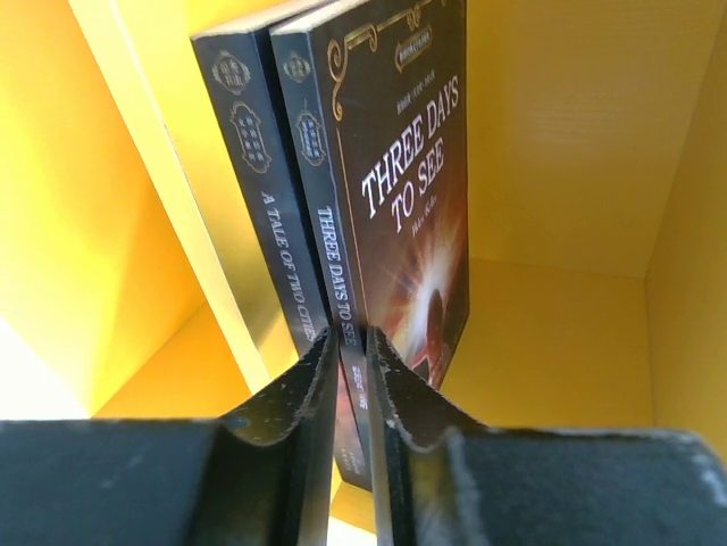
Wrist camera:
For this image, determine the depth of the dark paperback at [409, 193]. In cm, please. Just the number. 16.7
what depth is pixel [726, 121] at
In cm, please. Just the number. 19.4
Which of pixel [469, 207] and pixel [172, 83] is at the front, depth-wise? pixel [172, 83]
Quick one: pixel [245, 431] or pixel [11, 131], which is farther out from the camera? pixel [11, 131]
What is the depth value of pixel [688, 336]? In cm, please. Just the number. 20.0
